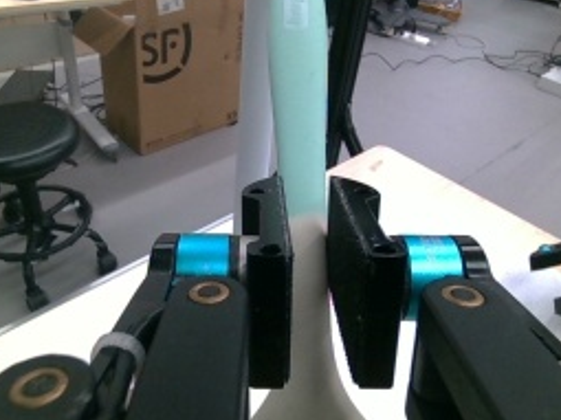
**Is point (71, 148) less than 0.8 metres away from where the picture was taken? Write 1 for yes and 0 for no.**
0

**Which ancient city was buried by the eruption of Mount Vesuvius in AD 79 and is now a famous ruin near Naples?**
Pompeii

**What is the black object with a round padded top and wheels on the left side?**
It is a rolling stool.

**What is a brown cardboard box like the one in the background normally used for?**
Packing and shipping goods

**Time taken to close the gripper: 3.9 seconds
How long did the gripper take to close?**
The gripper took 3.9 seconds to close.

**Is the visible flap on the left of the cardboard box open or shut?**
Open

